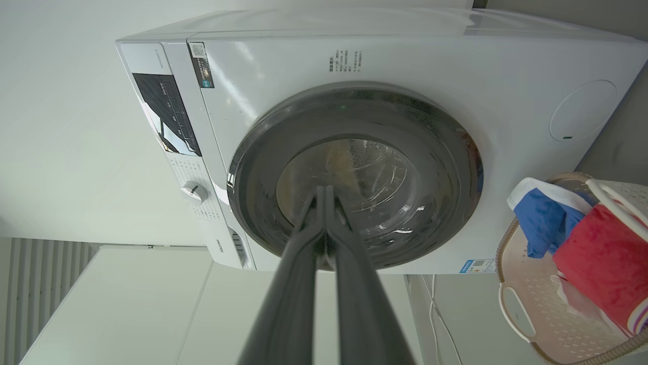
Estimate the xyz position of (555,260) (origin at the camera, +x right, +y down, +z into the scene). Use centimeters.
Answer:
(41.8, 14.2, 43.1)

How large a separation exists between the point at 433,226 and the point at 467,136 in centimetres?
22.8

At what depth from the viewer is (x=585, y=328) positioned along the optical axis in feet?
1.388

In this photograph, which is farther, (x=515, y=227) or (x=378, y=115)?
(x=515, y=227)

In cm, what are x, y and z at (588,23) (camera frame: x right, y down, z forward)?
(53.3, -31.4, 46.3)

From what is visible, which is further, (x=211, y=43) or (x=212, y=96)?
(x=212, y=96)

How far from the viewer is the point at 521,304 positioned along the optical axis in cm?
48.5

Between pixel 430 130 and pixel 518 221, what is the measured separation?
288 mm

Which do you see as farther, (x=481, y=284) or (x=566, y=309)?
(x=481, y=284)

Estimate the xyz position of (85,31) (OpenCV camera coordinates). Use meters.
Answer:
(-0.899, -0.568, 0.912)

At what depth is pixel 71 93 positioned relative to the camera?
3.485ft

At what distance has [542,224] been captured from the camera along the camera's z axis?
42.2cm

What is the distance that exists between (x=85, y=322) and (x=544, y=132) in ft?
7.132

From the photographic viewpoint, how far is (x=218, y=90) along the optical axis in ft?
1.281

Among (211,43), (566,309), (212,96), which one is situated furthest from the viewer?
(566,309)

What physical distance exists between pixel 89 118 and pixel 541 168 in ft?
5.494

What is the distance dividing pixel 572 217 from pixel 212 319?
1.559 m

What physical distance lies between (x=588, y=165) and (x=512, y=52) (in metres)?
0.323

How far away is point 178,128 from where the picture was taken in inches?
17.31

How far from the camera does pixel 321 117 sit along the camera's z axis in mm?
375

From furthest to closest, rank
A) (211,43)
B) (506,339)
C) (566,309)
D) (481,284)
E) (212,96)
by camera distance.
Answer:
(481,284) → (506,339) → (566,309) → (212,96) → (211,43)

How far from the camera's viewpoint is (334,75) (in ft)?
1.223

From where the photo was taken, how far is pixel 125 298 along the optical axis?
1.486 metres
